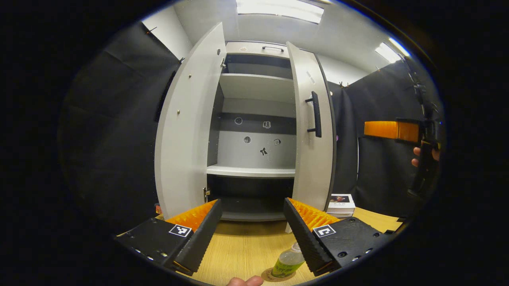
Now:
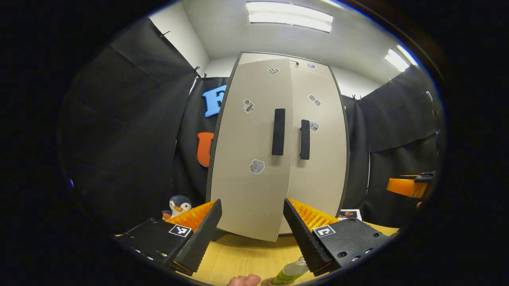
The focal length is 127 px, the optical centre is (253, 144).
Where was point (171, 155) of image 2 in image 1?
hidden
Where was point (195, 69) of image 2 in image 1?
[180, 60]
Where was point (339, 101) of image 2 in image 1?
[325, 87]
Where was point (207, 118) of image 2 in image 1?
hidden
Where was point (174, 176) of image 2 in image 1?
hidden
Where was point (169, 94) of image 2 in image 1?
[155, 86]
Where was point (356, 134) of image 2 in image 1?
[344, 120]
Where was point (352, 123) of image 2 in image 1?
[339, 109]
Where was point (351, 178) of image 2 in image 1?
[340, 163]
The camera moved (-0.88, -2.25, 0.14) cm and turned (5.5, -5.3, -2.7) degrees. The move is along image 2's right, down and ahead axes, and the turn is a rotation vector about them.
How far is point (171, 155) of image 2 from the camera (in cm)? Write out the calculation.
In image 1: hidden, so can't triangulate
Depth ≈ 85.0 cm
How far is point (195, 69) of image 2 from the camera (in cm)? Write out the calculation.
In image 1: (180, 60)
Lens distortion: too large to triangulate
Depth ≈ 101.8 cm
